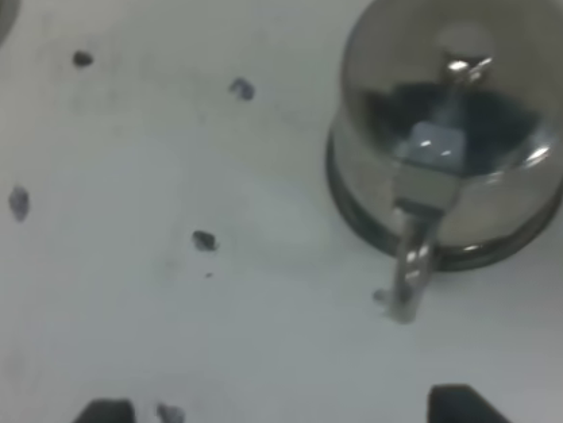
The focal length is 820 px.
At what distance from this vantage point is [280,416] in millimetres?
319

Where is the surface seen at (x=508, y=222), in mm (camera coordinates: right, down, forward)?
(79, 4, 290)

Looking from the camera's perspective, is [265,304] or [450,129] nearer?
[450,129]

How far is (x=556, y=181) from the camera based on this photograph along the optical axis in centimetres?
28.9

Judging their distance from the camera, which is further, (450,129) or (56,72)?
(56,72)

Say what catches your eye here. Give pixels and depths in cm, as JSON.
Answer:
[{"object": "stainless steel teapot", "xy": [452, 115], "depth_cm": 24.5}]

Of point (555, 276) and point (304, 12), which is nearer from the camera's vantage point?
point (555, 276)

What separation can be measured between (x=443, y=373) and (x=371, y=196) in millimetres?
78

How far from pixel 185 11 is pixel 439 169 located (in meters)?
0.180

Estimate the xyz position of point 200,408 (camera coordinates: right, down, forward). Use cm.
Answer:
(-3.2, 7.8, 32.4)

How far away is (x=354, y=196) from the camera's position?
1.009 feet

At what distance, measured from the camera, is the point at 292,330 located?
328 millimetres

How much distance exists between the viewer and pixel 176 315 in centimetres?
33.6

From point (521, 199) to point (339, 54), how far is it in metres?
0.120

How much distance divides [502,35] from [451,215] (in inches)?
2.32

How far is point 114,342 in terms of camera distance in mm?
335

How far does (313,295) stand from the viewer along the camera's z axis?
1.088 ft

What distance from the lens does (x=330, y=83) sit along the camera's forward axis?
35.8cm
